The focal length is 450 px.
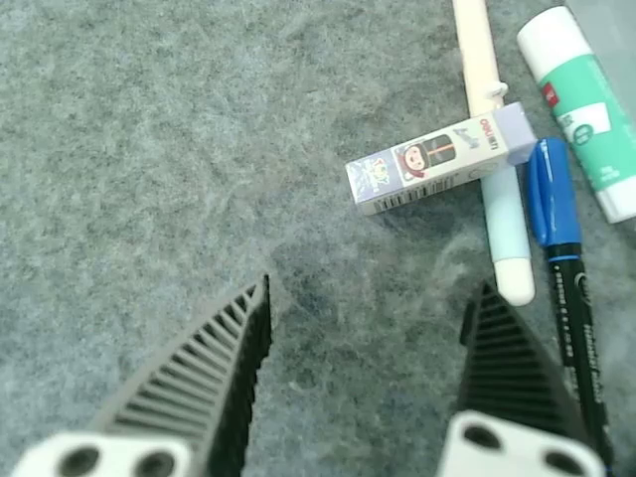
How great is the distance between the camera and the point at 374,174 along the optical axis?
14.9 centimetres

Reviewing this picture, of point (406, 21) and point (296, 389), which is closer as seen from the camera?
point (296, 389)

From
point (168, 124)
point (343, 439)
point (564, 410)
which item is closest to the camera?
point (564, 410)

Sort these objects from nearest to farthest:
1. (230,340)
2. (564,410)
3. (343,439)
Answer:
1. (564,410)
2. (230,340)
3. (343,439)

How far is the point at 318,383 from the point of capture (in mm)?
148

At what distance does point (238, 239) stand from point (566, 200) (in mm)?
113

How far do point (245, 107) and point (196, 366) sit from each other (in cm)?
11.0

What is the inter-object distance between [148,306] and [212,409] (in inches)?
3.19

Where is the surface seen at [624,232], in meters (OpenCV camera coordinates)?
(0.108, -0.004, 0.158)

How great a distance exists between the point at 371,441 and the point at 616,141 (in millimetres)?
127

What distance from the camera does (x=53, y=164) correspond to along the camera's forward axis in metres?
0.170

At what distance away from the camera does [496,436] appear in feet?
0.247

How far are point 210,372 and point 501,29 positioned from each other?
16.7 cm

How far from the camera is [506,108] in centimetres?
14.3

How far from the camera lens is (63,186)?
0.550 feet

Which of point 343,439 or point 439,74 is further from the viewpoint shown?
point 439,74

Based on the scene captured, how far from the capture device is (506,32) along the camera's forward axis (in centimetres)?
17.5

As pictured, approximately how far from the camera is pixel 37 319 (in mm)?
155

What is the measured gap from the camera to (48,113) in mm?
174

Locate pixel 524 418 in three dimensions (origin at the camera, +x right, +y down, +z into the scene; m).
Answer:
(0.038, 0.032, 0.082)

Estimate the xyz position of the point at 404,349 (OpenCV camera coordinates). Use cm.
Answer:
(2.9, 3.5, 14.8)

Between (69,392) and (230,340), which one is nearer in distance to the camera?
(230,340)
